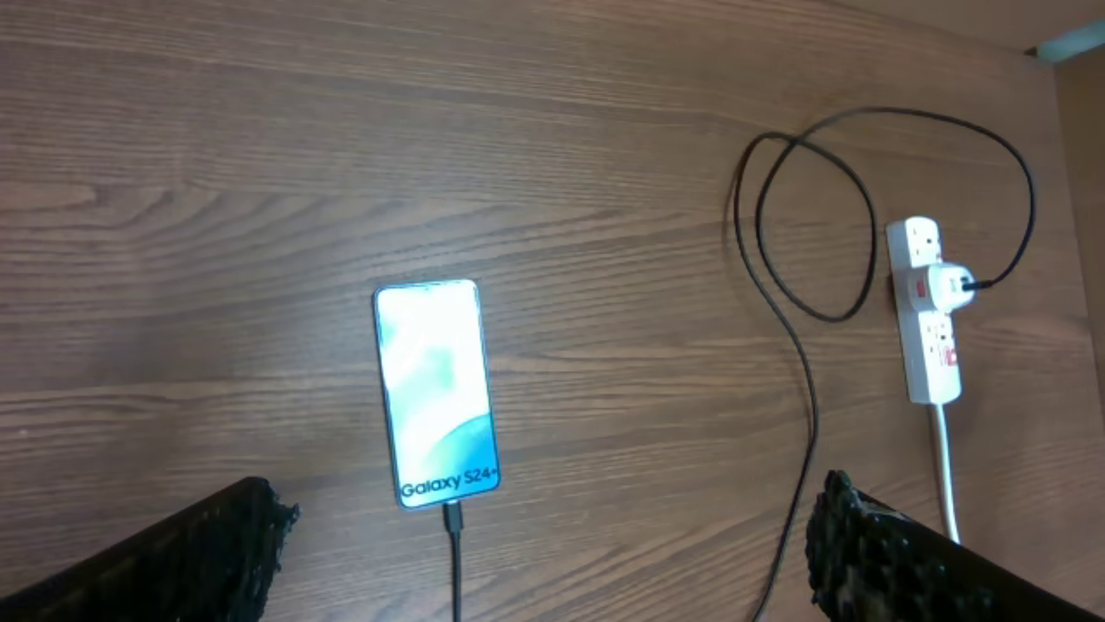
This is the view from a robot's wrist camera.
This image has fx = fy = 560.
**In the real world, how wide is the phone?**
~7.4cm

**Figure out the length of the phone.**
~15.6cm

**Camera distance of the charger?**
~56.5cm

**please estimate depth for the phone**
~40.6cm

**How far off is the white socket from whoever took this picture?**
~61.2cm

